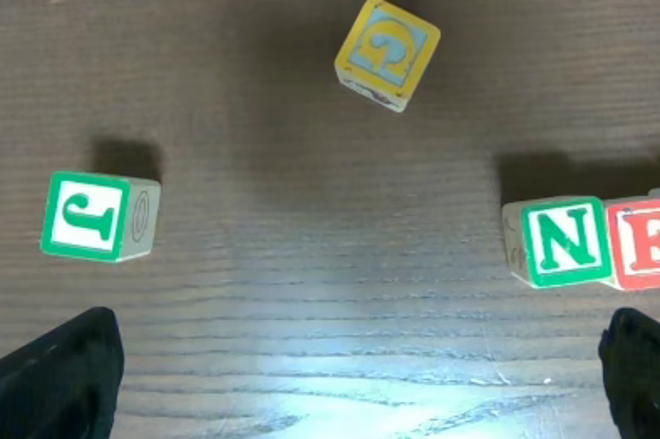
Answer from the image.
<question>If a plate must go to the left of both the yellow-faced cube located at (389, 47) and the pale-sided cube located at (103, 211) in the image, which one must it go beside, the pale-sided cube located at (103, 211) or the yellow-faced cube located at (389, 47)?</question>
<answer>the pale-sided cube</answer>
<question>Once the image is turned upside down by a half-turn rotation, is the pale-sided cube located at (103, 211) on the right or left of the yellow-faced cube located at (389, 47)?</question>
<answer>right</answer>
